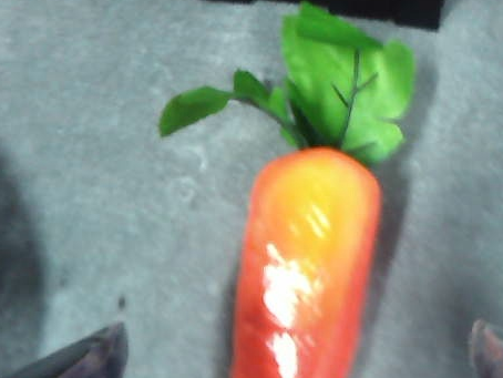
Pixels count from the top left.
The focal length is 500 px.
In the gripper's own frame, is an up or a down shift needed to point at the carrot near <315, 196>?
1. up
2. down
1
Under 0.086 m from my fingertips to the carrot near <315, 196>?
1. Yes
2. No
1
